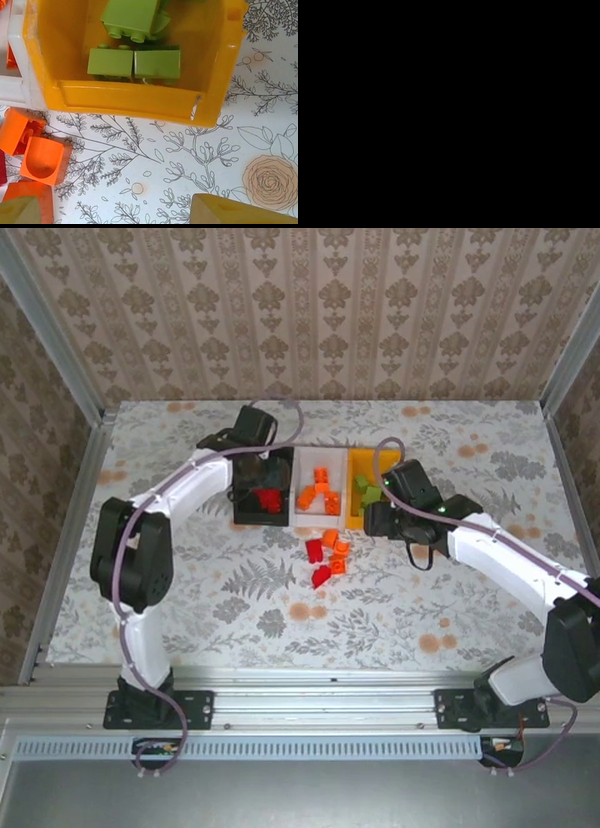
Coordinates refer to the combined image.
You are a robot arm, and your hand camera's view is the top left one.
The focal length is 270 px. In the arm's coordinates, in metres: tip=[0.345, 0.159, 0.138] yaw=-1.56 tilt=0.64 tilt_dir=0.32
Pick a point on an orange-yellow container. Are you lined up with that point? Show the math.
Orange-yellow container: pixel (54, 20)
Where the gripper would land if it went straight down: (149, 174)
Offset right in the picture ≈ -0.051 m
Offset up in the picture ≈ 0.104 m
Picture right, in the arm's axes = (cos(yaw), sin(yaw)) = (cos(-1.56), sin(-1.56)) = (0.011, -1.000)
Picture up, in the arm's axes = (-sin(yaw), cos(yaw)) = (1.000, 0.011)
Move = offset right · picture right + offset up · picture up = -0.051 · (0.011, -1.000) + 0.104 · (1.000, 0.011) = (0.103, 0.052) m
New position = tip + move = (0.345, 0.159) + (0.103, 0.052) = (0.448, 0.211) m
Length of the move = √(0.103² + 0.052²) = 0.115 m
Lined up (within 0.02 m)? 0.115 ≥ 0.02, so no
